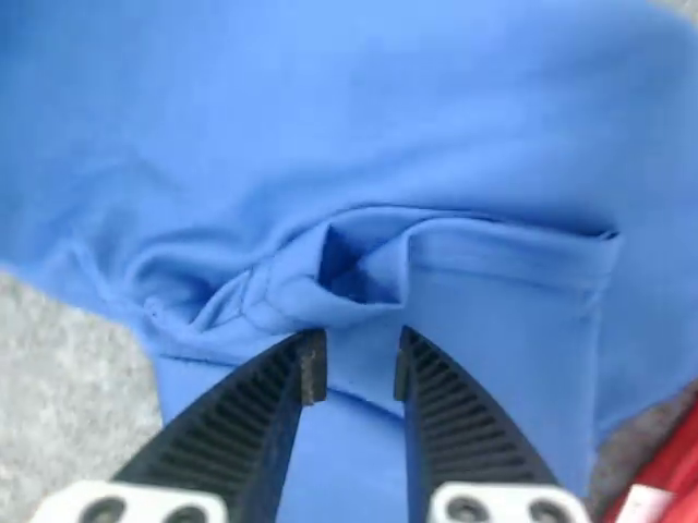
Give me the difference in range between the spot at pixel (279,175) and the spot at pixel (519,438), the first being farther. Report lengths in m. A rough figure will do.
0.04
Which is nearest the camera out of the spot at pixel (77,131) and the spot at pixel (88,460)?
spot at pixel (77,131)
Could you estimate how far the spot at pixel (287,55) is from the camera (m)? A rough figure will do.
0.12
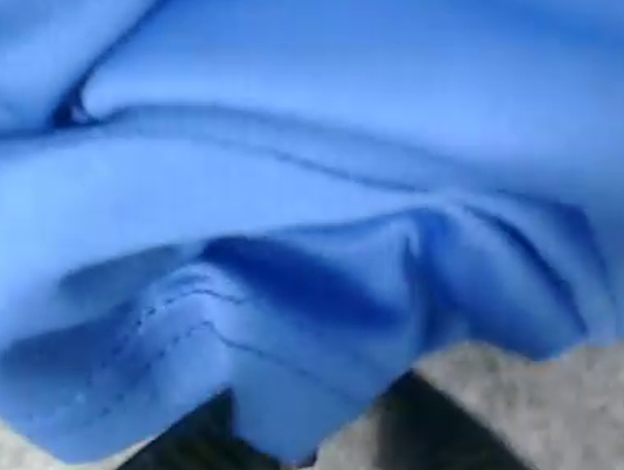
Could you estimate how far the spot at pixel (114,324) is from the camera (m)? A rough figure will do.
0.11
